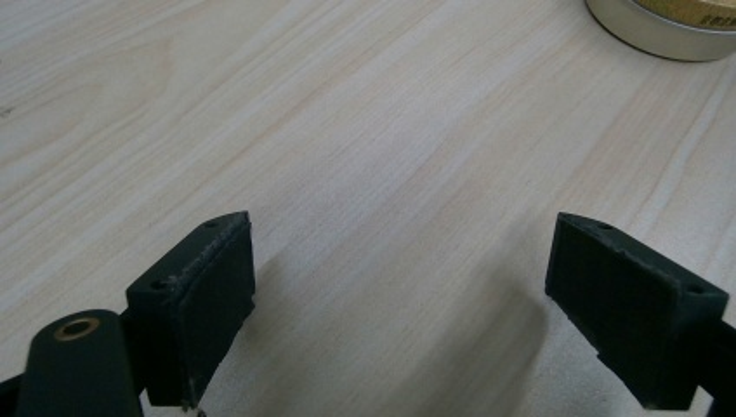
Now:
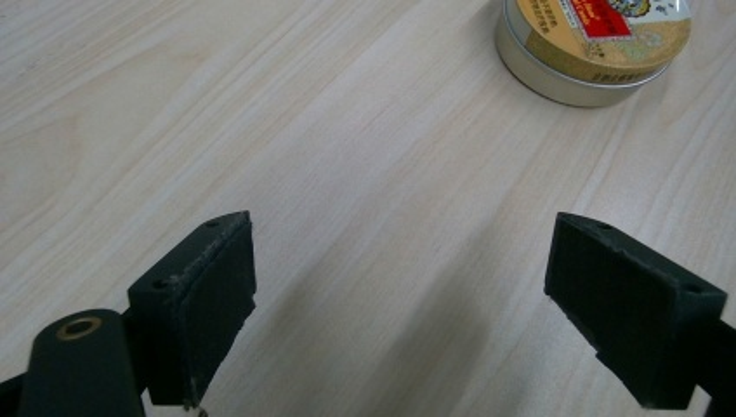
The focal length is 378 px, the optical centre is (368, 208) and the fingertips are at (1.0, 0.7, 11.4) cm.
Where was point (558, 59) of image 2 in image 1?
[661, 1]
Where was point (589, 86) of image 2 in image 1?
[695, 31]
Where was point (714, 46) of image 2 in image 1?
out of view
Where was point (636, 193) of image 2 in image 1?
out of view
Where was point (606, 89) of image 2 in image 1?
[715, 36]
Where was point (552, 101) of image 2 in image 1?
[647, 54]
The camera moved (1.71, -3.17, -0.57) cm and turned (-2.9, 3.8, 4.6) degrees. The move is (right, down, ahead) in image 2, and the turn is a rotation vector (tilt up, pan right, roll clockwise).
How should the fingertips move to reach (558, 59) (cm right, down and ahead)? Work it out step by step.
Match in image 1: (661, 1)
Lens distortion: small
Without the rotation = (661, 1) rotated by (2.9, -3.8, -4.6) degrees = (613, -36)
Parallax in y = -36 - 59 = -95 px
Pixels from centre = -36 - 208 = -244 px
Depth = (focal length * move down - pixels from centre * move ahead) / parallax = (378 * (-3.17) - (-244) * (-0.57)) / (-95) = (-1198.26 - 139.08) / (-95) = -1337.34 / (-95) = 14.1 cm
Right of the camera = (x - centre x) * depth / focal length = (558 - 368) * 14.1 / 378 = 7.1 cm
Down from the camera = (y - centre y) * depth / focal length = (59 - 208) * 14.1 / 378 = -5.6 cm
Offset = (right, down, depth) - fingertips = (7.1, -5.6, 14.1) - (1.0, 0.7, 11.4) = (6.1, -6.3, 2.7) cm
Between the fingers? no
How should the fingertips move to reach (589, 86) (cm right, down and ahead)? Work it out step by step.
Match in image 1: (695, 31)
Lens distortion: small
Without the rotation = (695, 31) rotated by (2.9, -3.8, -4.6) degrees = (646, -7)
Parallax in y = -7 - 86 = -93 px
Pixels from centre = -7 - 208 = -215 px
Depth = (focal length * move down - pixels from centre * move ahead) / parallax = (378 * (-3.17) - (-215) * (-0.57)) / (-93) = (-1198.26 - 122.55) / (-93) = -1320.81 / (-93) = 14.2 cm
Right of the camera: about 8.4 cm
Down from the camera: about -4.7 cm
Offset = (right, down, depth) - fingertips = (8.4, -4.7, 14.2) - (1.0, 0.7, 11.4) = (7.4, -5.4, 2.8) cm
Between the fingers? no
